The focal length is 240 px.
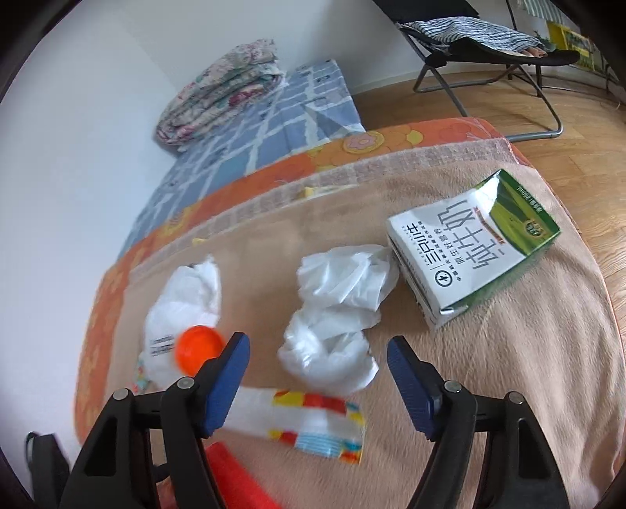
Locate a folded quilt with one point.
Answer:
[223,90]

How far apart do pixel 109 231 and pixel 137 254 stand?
487 millimetres

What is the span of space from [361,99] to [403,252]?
1453 millimetres

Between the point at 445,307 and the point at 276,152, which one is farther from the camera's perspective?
the point at 276,152

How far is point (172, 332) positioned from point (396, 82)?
1.708 meters

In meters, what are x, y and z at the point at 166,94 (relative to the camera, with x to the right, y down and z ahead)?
(-0.974, -1.167, 1.027)

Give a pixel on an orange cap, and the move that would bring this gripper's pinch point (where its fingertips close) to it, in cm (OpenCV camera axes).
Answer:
[195, 348], offset (-10.0, 2.6, 4.6)

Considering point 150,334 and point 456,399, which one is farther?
point 150,334

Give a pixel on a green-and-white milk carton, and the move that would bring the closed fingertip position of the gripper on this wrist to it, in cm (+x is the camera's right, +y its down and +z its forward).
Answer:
[469, 258], offset (8.1, -4.4, -2.0)

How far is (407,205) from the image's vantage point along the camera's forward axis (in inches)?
7.48

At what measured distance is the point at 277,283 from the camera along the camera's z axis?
0.689ft

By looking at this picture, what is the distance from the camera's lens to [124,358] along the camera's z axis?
0.915 ft

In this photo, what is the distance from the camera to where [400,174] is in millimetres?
211

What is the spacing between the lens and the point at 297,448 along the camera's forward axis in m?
0.132

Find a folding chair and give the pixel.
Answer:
(464, 52)

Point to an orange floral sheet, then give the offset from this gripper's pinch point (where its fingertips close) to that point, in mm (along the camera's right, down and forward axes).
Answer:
(352, 148), offset (52, -215, 184)

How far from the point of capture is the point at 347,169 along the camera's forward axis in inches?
9.92

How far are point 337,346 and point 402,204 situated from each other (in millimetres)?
133

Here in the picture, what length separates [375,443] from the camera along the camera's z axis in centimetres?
11.7

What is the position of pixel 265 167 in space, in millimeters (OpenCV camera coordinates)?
(-86, -181, 384)

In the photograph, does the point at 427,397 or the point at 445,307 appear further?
the point at 445,307

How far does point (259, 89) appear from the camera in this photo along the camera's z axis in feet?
2.864

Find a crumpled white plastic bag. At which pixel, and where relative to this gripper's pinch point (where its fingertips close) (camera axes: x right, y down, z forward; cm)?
(332, 313), offset (0.9, -1.2, 1.2)
